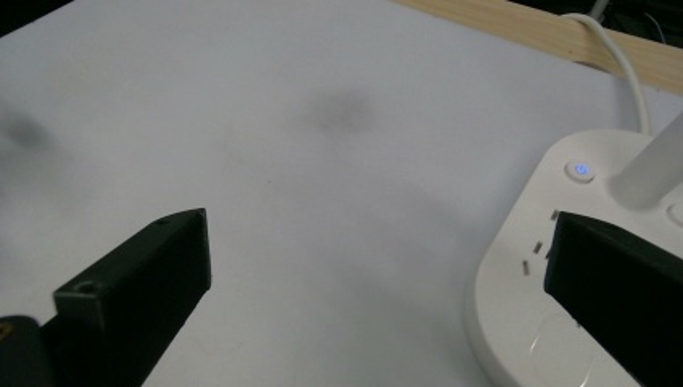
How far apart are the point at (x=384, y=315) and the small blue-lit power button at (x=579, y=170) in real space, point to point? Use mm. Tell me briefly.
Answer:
About 145 mm apart.
